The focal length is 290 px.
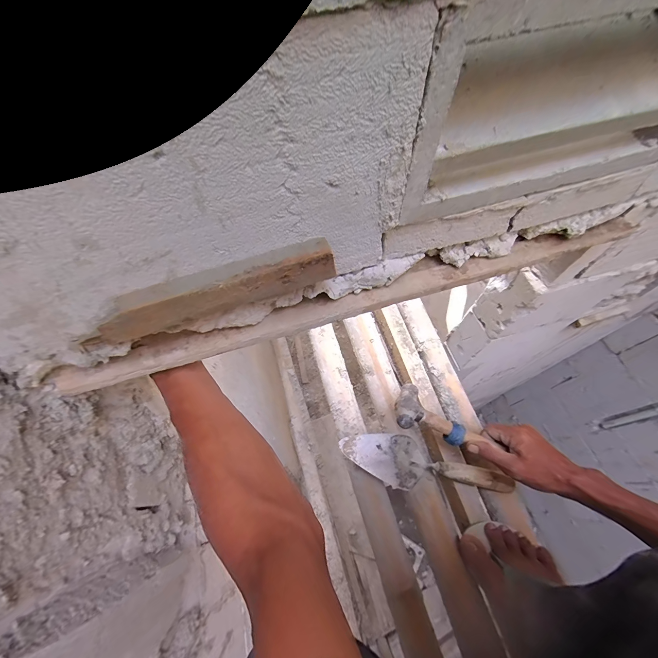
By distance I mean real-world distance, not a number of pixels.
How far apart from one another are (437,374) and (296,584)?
18.38 inches

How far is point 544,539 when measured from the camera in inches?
61.74

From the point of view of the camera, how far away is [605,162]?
0.278 m

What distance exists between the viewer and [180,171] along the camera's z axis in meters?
0.183

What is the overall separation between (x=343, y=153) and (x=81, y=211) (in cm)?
17.7

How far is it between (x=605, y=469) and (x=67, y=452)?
166.8 cm

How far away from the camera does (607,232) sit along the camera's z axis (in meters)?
0.365

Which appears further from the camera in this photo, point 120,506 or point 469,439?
point 469,439

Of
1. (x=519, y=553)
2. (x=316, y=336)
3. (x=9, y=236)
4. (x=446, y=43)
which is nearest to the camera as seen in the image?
(x=446, y=43)

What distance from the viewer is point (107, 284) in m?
0.239

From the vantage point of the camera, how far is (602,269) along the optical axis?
50.4 centimetres

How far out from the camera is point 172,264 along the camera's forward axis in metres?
0.242

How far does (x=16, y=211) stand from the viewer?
0.579ft

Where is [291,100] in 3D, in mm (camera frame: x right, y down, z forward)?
(-22, -132, 167)

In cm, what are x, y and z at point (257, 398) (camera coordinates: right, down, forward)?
(-29.9, 29.2, 121.6)

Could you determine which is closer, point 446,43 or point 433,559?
point 446,43

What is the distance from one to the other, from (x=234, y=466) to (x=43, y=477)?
20.4cm

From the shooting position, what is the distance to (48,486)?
0.980 feet

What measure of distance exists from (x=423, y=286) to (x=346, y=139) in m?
0.198

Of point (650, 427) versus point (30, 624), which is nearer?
point (30, 624)

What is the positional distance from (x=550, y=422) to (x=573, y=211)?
146.2 cm

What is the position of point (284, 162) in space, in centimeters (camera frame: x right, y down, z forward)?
(-3.0, -11.2, 19.6)

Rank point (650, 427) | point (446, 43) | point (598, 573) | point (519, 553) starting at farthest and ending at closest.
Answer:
point (598, 573) > point (650, 427) > point (519, 553) > point (446, 43)
